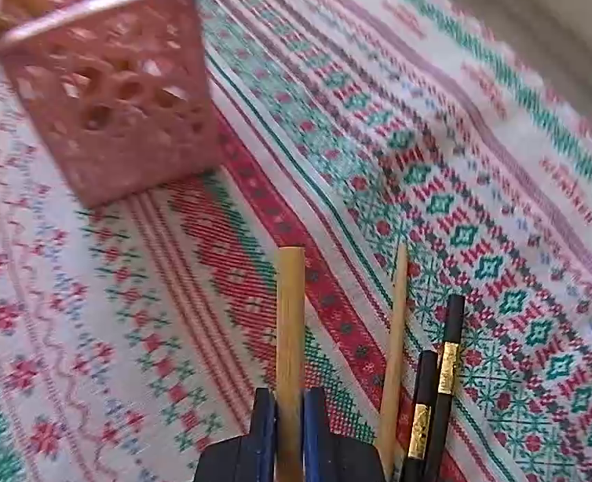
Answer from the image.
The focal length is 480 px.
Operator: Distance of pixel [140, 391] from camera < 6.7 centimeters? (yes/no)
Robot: No.
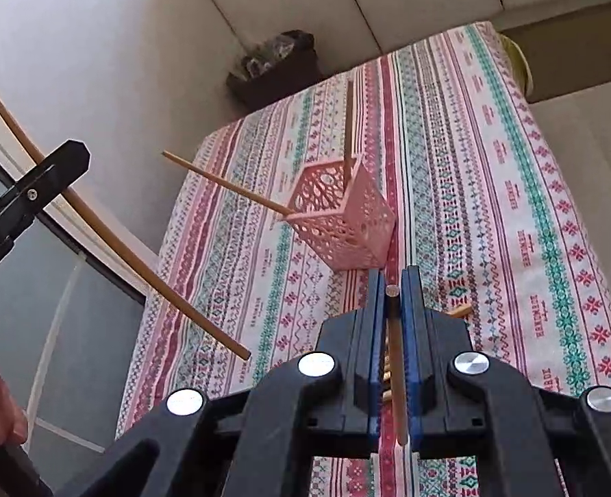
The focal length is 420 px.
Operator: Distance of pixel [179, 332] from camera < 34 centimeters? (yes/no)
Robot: No.
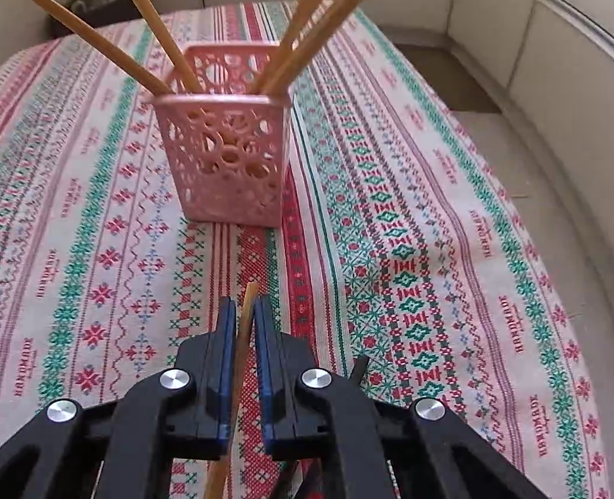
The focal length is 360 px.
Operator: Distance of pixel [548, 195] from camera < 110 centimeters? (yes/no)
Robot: Yes.
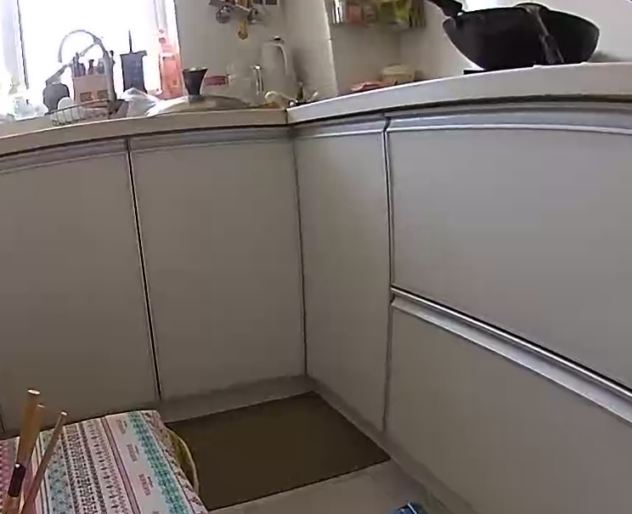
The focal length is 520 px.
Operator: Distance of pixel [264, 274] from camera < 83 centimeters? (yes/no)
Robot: No.
